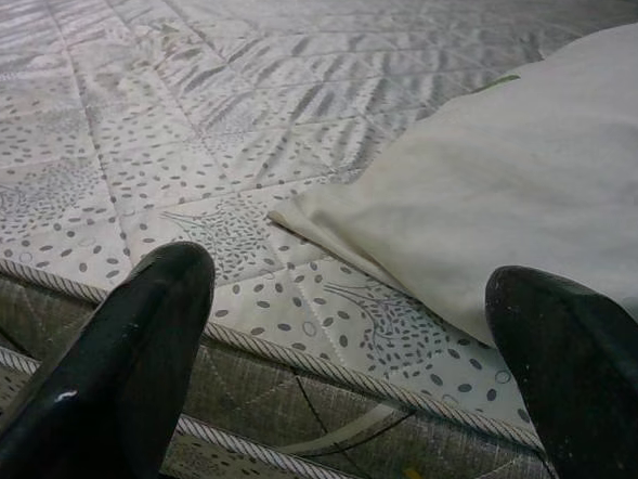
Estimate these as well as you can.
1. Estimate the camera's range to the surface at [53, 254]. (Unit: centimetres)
31.2 cm
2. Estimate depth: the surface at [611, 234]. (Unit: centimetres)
21.9 cm
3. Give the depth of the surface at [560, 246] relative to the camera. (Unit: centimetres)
23.1 cm
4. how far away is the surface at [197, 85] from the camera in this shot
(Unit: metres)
0.540 m
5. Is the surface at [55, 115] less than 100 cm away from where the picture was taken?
yes
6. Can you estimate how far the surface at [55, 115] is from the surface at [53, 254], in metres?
0.219 m
